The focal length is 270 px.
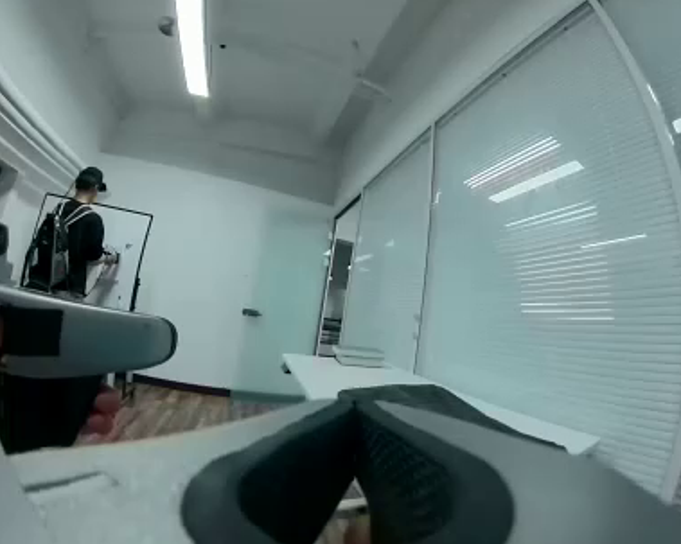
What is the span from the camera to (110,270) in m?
2.013

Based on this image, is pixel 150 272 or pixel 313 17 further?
pixel 150 272

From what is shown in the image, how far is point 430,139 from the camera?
5.213ft

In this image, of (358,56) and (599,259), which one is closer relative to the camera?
(599,259)

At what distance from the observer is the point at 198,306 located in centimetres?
283.0

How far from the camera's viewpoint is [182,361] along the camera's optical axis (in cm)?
270.1

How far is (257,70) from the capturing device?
2.473 m

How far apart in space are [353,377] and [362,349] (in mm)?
360

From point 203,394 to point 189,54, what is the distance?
327.1 centimetres

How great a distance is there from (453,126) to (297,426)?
1.704m

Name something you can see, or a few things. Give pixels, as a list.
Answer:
- person (78, 241)
- table (338, 372)

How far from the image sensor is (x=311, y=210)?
339.3 centimetres

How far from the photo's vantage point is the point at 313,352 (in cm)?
317.6

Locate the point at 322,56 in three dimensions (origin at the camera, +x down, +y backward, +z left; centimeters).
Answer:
(-209.5, -221.6, 20.3)

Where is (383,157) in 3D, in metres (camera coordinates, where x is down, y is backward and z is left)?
(-1.006, -2.230, -0.369)

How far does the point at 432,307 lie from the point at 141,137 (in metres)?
3.781

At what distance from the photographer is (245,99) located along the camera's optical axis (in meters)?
2.902

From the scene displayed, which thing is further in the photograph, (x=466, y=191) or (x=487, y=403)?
(x=466, y=191)
